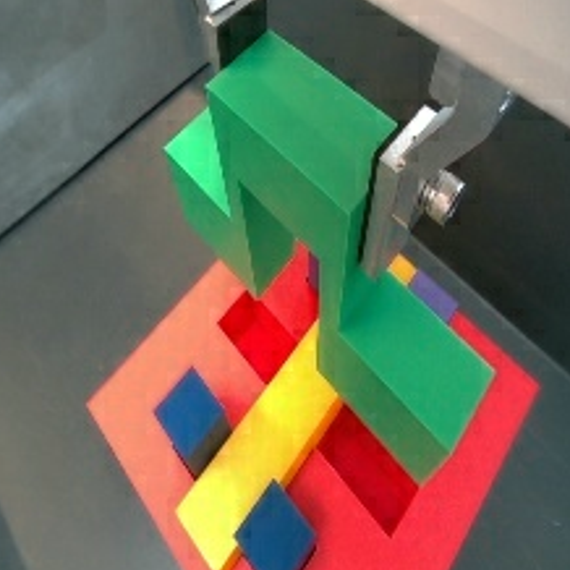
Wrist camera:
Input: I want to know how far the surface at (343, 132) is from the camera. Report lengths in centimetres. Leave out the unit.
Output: 12.5
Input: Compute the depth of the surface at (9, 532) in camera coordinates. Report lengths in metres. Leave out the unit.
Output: 0.315
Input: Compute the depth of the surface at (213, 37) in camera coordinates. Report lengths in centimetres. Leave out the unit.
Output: 13.7
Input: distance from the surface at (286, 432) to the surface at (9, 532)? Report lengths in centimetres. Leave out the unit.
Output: 23.3
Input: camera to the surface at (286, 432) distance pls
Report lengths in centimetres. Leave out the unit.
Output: 25.3
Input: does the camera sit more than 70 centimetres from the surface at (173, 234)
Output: no
